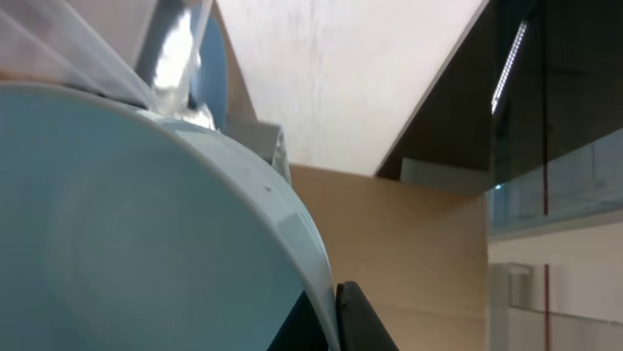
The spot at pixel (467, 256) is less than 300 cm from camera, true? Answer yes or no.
Yes

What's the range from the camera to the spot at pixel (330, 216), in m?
Around 1.24 m

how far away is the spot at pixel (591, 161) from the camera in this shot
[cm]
Around 134 cm

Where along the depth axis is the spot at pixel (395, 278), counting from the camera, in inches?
Around 46 in

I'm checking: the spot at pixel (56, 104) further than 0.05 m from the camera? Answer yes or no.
Yes

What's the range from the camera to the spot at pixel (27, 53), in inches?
Around 8 in

